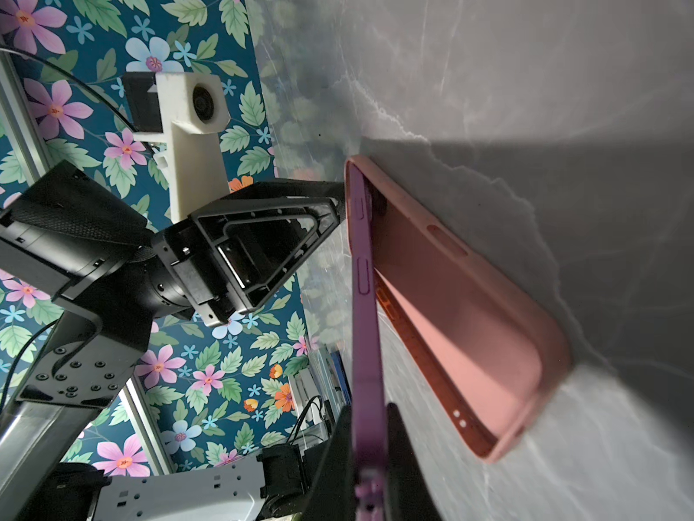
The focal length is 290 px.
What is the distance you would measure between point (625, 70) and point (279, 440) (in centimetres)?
99.0

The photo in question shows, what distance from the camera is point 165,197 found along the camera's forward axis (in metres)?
0.622

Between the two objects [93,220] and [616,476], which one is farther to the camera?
[93,220]

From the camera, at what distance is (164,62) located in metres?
0.558

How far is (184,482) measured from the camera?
41.8cm

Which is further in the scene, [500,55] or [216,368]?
[216,368]

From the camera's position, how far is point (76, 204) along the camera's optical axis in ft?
0.626

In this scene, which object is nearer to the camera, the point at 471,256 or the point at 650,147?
the point at 650,147

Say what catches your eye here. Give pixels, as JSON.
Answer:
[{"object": "case", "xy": [464, 315]}]

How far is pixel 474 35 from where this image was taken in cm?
8.1

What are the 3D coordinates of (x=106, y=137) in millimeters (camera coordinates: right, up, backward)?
(-440, 212, -563)

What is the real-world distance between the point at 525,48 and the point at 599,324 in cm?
6.6

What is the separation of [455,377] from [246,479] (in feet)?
1.489

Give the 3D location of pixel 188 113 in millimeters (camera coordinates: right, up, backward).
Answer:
(-86, 75, -162)

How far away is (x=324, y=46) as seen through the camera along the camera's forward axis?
19.7cm

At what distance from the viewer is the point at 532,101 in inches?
2.72

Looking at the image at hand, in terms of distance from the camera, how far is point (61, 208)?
184 millimetres

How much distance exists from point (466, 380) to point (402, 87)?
0.388 feet
